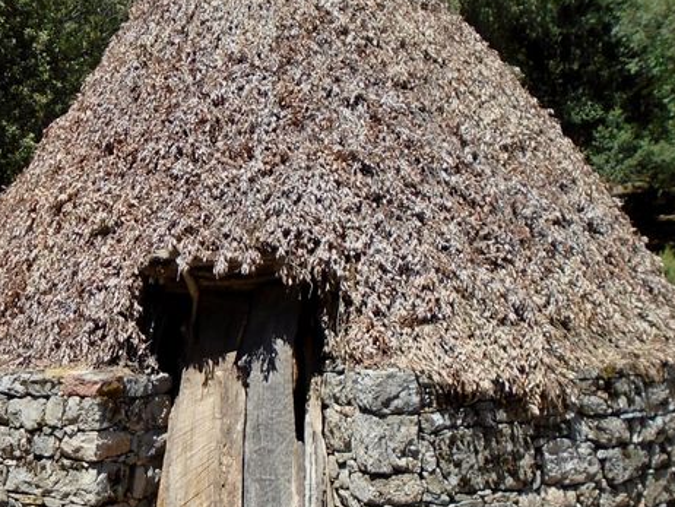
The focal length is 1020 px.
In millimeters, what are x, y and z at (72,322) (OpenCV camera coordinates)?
(-1668, 432, 6319)

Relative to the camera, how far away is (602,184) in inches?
343

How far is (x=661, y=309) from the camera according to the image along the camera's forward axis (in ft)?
24.6

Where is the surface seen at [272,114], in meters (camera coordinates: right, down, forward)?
(-0.44, -0.93, 6.84)

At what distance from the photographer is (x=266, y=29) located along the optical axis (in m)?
7.38

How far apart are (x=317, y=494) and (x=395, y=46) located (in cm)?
337

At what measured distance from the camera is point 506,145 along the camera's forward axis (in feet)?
25.0

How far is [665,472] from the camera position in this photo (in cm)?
677

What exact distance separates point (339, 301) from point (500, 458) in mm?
1310

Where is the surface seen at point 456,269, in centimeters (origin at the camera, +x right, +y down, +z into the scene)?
(72, 10, 635)

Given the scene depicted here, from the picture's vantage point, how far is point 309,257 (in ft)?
20.0

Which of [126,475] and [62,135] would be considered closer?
[126,475]

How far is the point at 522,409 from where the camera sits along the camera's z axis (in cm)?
613

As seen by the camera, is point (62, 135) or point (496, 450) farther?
point (62, 135)

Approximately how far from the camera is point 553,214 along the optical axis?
726 centimetres

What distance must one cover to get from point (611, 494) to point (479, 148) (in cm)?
250

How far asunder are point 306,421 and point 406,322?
93 cm

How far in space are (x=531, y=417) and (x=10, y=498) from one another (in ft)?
10.4

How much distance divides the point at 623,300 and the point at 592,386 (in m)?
1.03

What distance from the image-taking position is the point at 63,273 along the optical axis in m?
6.57
